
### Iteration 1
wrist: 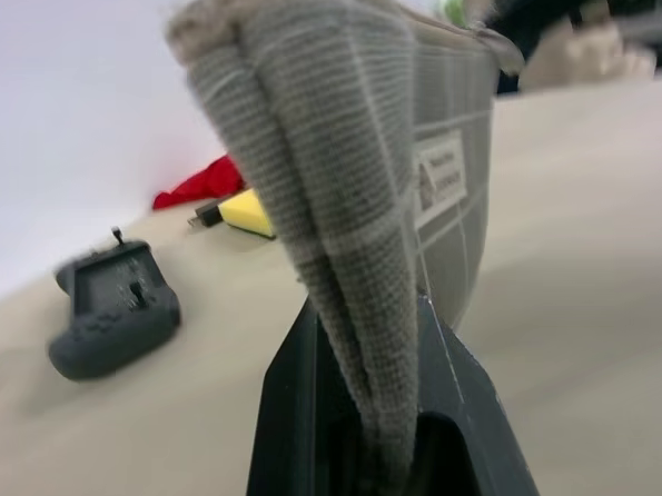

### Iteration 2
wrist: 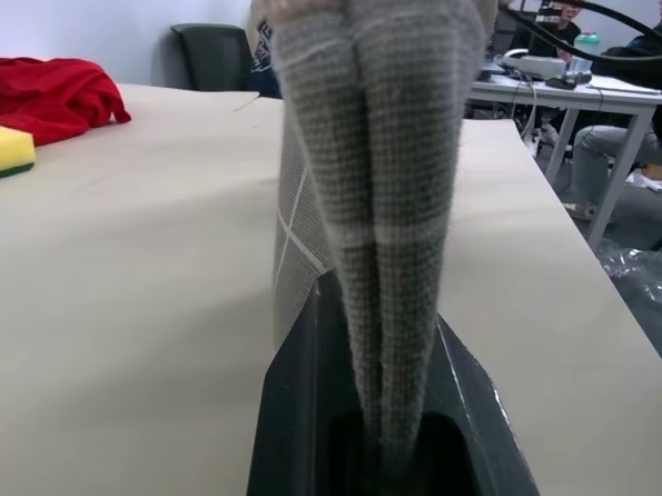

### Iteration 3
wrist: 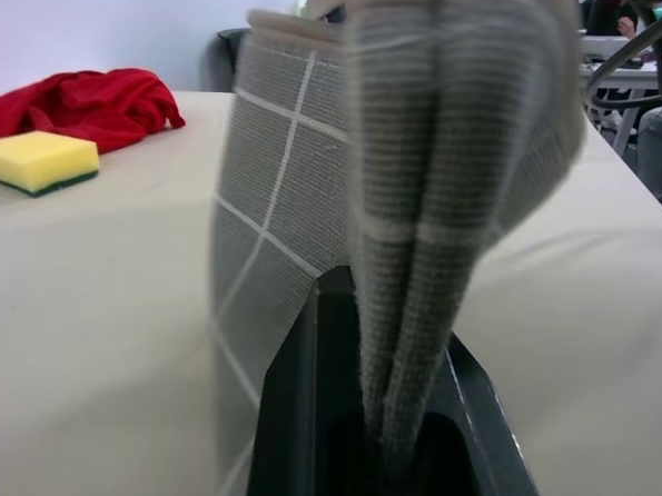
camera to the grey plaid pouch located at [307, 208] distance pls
108 millimetres.

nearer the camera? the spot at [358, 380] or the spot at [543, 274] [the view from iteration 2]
The spot at [358, 380].

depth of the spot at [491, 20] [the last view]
65 millimetres.

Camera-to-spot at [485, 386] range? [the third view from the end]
63 millimetres.

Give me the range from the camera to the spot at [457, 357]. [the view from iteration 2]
69 millimetres.

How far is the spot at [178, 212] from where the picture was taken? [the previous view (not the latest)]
323 millimetres.

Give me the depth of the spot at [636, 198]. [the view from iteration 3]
348 millimetres.

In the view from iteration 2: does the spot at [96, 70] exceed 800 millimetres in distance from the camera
No.

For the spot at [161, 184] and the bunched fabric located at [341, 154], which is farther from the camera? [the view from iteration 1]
The spot at [161, 184].

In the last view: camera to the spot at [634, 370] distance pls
184 millimetres.

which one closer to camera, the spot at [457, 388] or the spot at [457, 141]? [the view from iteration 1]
The spot at [457, 388].

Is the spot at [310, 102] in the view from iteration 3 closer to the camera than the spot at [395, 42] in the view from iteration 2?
No.

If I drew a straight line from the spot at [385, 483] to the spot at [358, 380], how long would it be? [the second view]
15 millimetres.

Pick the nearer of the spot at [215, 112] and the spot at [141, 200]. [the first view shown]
The spot at [215, 112].

